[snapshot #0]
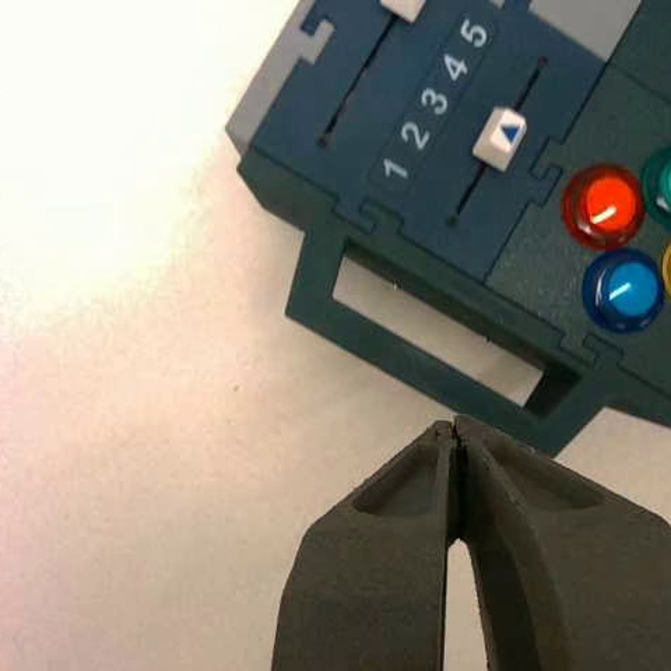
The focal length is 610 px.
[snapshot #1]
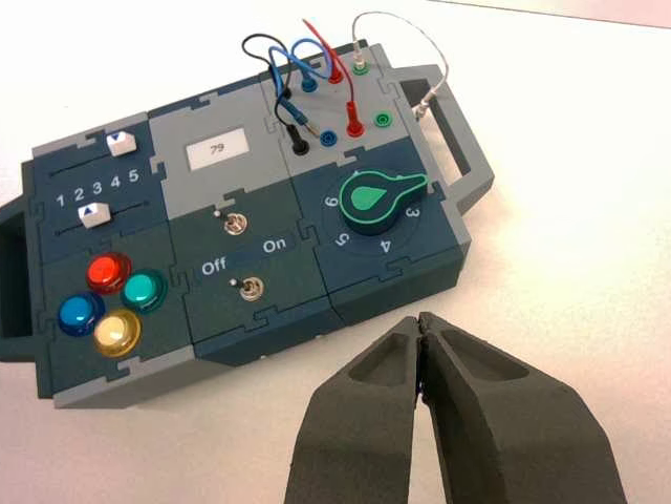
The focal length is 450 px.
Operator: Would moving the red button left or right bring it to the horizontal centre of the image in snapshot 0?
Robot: left
